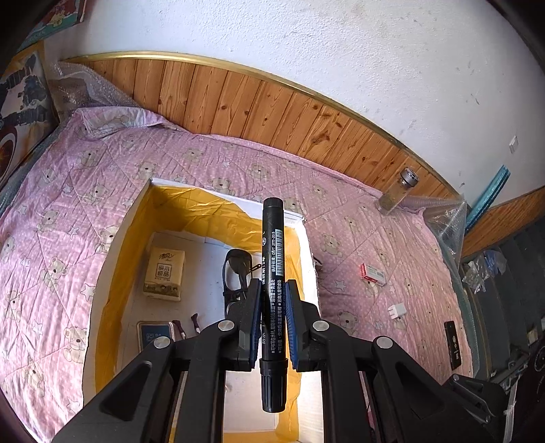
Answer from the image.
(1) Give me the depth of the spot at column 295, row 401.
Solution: 18.3 centimeters
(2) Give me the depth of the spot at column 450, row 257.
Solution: 74.6 centimeters
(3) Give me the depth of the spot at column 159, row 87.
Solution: 42.1 centimeters
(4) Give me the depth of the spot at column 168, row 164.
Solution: 42.4 centimeters
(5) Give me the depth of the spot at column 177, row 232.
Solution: 31.9 centimeters
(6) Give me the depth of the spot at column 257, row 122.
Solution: 54.1 centimeters
